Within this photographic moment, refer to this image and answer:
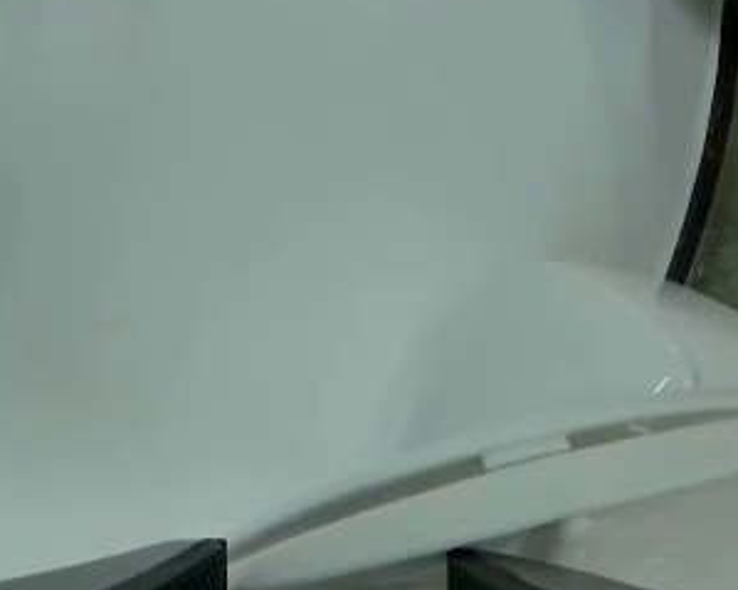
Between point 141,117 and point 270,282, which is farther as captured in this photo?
point 270,282

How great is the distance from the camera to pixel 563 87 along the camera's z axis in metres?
0.412

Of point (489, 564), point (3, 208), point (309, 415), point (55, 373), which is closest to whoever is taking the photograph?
point (489, 564)

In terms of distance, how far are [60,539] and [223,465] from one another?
29.1 cm

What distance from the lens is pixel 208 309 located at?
0.353m

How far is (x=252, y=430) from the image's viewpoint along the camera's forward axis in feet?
1.354

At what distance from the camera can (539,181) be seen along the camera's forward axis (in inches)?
17.31

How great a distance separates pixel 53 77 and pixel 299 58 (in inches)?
8.42

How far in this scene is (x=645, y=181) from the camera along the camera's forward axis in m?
0.501

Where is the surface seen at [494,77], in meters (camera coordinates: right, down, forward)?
(0.135, -0.235, 0.382)

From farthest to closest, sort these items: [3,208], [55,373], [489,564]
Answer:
1. [55,373]
2. [3,208]
3. [489,564]

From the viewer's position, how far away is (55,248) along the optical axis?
282mm

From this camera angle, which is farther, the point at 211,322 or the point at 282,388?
the point at 282,388

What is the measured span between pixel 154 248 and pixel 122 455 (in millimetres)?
256

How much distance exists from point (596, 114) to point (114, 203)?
0.550 meters

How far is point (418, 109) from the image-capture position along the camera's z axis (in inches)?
14.44

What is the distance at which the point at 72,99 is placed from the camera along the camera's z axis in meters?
0.255

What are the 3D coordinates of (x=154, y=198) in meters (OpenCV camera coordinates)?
(-0.189, -0.093, 0.306)

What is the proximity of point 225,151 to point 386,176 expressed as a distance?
0.154 m

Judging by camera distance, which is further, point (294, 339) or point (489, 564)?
point (294, 339)

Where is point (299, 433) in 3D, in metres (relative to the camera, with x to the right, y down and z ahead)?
(-0.086, 0.172, 0.436)

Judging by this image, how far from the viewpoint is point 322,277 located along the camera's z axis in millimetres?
387

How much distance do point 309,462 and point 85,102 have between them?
46.9cm
